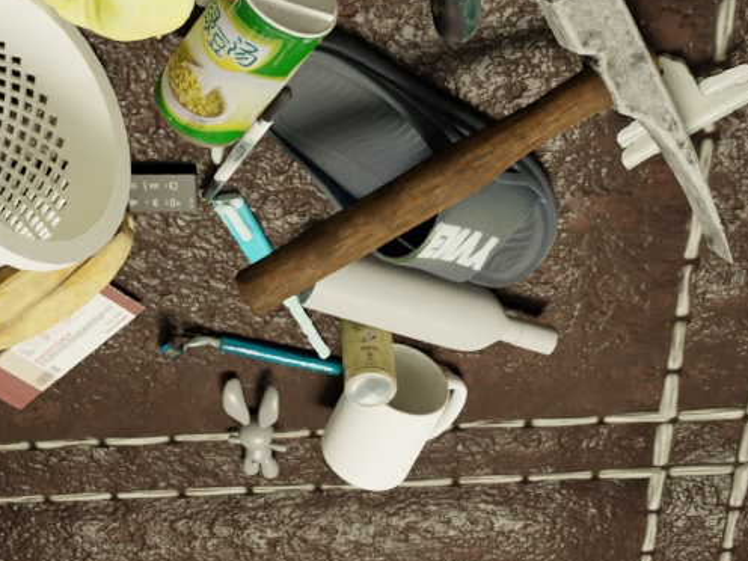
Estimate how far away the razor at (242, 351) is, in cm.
107.8
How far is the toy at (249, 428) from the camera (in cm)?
112.5
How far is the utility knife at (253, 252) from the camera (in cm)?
103.2
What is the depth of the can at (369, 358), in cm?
102.9
